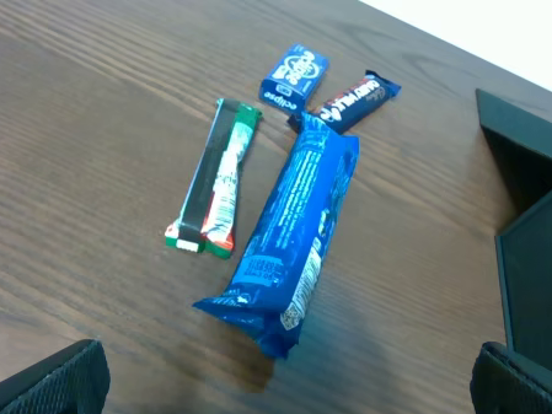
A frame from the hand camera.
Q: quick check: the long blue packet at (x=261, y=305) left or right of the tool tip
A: For alignment with the long blue packet at (x=261, y=305), the direction of travel is left.
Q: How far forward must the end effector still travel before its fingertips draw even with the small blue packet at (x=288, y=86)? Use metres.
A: The approach depth from the fingertips to the small blue packet at (x=288, y=86) is about 0.273 metres.
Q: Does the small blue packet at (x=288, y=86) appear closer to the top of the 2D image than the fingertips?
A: Yes.
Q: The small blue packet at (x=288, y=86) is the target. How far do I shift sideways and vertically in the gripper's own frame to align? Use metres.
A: In the tool frame, pointing the fingers straight at the small blue packet at (x=288, y=86) calls for a shift of 0.001 metres right and 0.028 metres up.
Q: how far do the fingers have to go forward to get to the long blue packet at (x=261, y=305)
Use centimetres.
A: For the fingertips to be even with the long blue packet at (x=261, y=305), the arm must advance 8.1 centimetres.
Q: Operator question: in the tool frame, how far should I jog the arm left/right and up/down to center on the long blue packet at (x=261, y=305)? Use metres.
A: In the gripper frame, pointing the fingers straight at the long blue packet at (x=261, y=305) calls for a shift of 0.012 metres left and 0.046 metres down.
